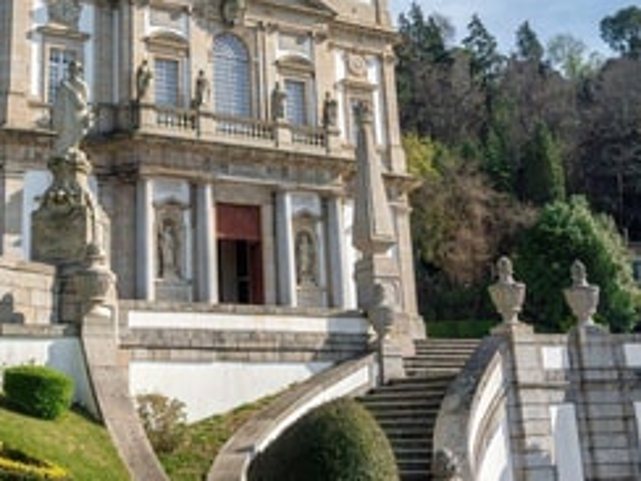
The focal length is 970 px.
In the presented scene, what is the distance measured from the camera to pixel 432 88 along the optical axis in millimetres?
68285

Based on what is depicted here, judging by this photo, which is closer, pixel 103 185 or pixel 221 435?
pixel 221 435

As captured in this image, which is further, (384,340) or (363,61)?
(363,61)

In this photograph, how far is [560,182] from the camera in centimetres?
5390

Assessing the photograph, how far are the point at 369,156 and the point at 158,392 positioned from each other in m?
6.24

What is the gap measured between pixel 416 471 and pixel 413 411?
6.06 ft

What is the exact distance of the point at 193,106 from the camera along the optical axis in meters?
30.2

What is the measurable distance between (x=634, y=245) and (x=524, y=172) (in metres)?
11.6

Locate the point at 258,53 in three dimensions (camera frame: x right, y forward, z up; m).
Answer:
(-2.11, 32.71, 6.38)

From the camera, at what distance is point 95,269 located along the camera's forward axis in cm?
1471

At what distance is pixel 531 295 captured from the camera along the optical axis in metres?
40.8

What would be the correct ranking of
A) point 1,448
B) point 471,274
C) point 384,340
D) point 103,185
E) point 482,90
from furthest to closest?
point 482,90 > point 471,274 > point 103,185 > point 384,340 > point 1,448

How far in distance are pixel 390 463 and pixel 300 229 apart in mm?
21751

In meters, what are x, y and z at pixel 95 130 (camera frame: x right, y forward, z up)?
(-6.91, 29.19, 3.38)

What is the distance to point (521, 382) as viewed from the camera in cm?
1596

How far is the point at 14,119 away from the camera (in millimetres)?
27426

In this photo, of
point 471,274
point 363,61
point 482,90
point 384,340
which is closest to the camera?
point 384,340

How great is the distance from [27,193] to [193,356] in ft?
43.6

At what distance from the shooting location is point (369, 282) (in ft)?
60.3

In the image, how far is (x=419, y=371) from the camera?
18.4 m

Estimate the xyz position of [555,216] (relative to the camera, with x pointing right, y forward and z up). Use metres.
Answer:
(9.45, 41.06, 1.09)

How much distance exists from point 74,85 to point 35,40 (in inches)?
556

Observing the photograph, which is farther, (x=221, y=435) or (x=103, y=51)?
(x=103, y=51)
